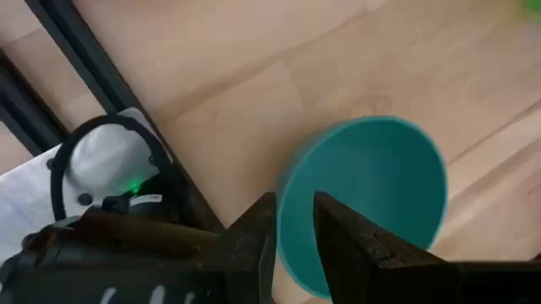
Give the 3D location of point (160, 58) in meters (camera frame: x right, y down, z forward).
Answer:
(-0.086, -0.074, 0.207)

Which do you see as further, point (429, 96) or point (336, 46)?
point (429, 96)

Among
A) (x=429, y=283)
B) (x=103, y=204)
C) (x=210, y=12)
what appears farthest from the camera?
(x=210, y=12)

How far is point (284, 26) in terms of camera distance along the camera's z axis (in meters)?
0.228

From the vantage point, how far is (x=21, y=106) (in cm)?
17.3

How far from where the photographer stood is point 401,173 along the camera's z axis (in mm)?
251

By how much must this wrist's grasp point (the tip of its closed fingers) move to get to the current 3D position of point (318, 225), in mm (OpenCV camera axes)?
(6, 6, -15)

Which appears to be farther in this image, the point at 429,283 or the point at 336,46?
the point at 336,46

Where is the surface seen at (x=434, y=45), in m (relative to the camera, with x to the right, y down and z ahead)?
(0.163, -0.111, 0.274)

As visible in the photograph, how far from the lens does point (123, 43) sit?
0.649 ft

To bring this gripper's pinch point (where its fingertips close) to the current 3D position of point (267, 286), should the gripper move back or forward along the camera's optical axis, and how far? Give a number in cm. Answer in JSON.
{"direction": "back", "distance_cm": 3.5}

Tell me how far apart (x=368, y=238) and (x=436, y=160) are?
0.657ft

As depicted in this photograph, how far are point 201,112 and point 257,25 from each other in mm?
84

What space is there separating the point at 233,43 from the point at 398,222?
21.8 cm

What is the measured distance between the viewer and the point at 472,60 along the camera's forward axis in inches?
11.53

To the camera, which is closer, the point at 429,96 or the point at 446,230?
the point at 429,96

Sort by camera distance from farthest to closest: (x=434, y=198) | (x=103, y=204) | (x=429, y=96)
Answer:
(x=429, y=96) > (x=434, y=198) > (x=103, y=204)

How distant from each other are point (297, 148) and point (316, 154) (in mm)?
19

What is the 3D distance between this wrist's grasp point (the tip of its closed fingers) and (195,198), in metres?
0.132

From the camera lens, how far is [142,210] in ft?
0.511

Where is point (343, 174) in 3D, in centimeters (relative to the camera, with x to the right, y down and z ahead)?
(6.9, 1.9, 26.7)

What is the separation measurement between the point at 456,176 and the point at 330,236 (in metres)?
0.319

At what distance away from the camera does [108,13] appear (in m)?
0.191

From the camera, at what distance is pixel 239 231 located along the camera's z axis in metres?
0.068

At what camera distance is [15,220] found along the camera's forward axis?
18.1cm

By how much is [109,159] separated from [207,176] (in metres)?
0.078

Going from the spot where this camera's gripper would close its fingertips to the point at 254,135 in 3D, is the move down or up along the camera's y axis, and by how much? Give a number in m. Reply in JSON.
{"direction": "up", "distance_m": 0.036}
